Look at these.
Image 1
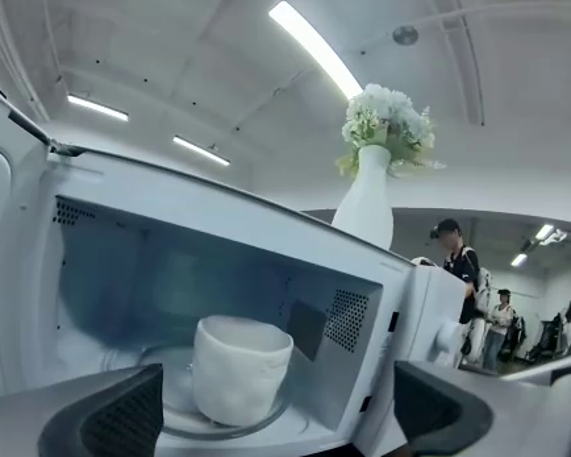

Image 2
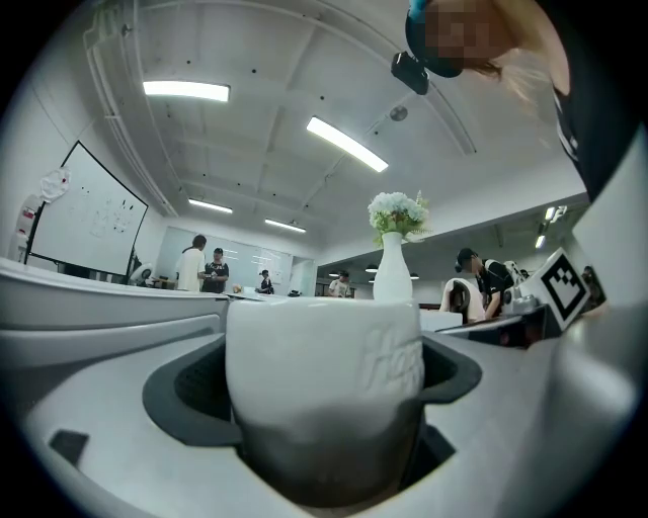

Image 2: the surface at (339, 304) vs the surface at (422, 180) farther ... the surface at (422, 180)
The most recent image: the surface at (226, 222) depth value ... 451.4cm
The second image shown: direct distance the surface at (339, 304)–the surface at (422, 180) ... 353.6cm
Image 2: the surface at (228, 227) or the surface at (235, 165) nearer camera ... the surface at (235, 165)
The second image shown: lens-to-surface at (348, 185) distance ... 366.9cm
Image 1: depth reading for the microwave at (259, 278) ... 40.0cm
